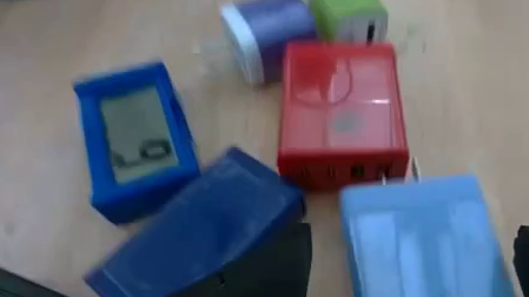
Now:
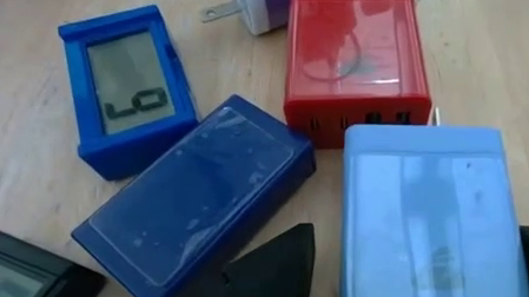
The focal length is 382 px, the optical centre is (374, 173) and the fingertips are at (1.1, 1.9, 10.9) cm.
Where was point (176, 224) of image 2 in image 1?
[180, 269]
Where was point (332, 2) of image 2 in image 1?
[322, 62]
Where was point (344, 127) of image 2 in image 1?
[336, 182]
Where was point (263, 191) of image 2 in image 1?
[259, 236]
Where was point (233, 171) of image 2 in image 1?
[232, 219]
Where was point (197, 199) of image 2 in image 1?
[200, 246]
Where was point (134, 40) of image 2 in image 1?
[142, 95]
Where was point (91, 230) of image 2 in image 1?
[103, 276]
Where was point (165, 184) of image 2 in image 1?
[170, 232]
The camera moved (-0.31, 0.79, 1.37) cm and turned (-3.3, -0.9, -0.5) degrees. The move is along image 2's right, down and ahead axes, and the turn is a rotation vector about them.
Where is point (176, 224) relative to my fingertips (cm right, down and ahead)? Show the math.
In image 1: (180, 269)
Lens distortion: small
With the camera's turn undone = (180, 269) rotated by (3.3, 0.9, 0.5) degrees = (189, 244)
Shift in y = 244 - 224 = 20 px
Pixels from centre = 244 - 173 = 71 px
Depth = (focal length * move down - pixels from centre * move ahead) / shift = (382 * 0.79 - 71 * 1.37) / 20 = (301.78 - 97.27) / 20 = 204.51 / 20 = 10.2 cm
Right of the camera = (x - centre x) * depth / focal length = (176 - 374) * 10.2 / 382 = -5.3 cm
Down from the camera = (y - centre y) * depth / focal length = (224 - 173) * 10.2 / 382 = 1.4 cm
Offset = (right, down, depth) - fingertips = (-5.3, 1.4, 10.2) - (1.1, 1.9, 10.9) = (-6.4, -0.5, -0.7) cm
Between the fingers? no
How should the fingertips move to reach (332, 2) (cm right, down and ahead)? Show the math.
In image 1: (322, 62)
Lens distortion: small
With the camera's turn undone = (322, 62) rotated by (3.3, 0.9, 0.5) degrees = (328, 38)
Shift in y = 38 - 2 = 36 px
Pixels from centre = 38 - 173 = -135 px
Depth = (focal length * move down - pixels from centre * move ahead) / shift = (382 * 0.79 - (-135) * 1.37) / 36 = (301.78 - (-184.95)) / 36 = 486.73 / 36 = 13.5 cm
Right of the camera = (x - centre x) * depth / focal length = (332 - 374) * 13.5 / 382 = -1.5 cm
Down from the camera = (y - centre y) * depth / focal length = (2 - 173) * 13.5 / 382 = -6.0 cm
Offset = (right, down, depth) - fingertips = (-1.5, -6.0, 13.5) - (1.1, 1.9, 10.9) = (-2.6, -7.9, 2.6) cm
Between the fingers? no
